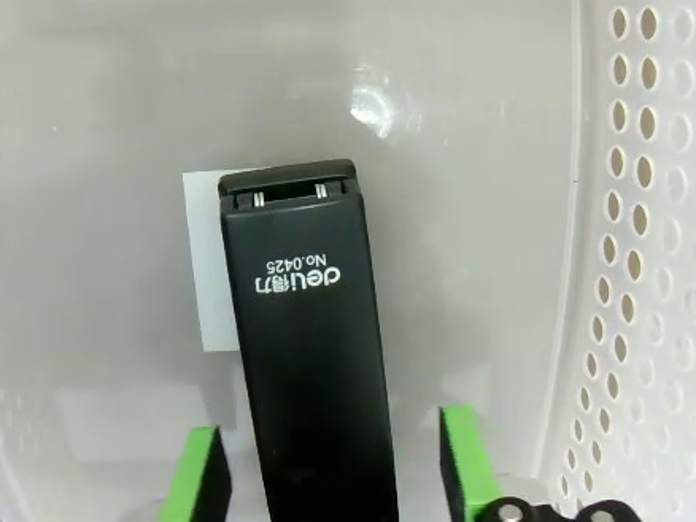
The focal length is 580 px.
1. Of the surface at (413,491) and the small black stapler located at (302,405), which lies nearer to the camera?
small black stapler located at (302,405)
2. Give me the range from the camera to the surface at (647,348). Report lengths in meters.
0.136
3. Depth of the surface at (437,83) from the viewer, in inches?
5.4
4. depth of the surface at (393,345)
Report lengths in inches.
6.3
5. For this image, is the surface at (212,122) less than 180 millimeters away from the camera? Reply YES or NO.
YES.
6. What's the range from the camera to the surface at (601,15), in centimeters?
13.4
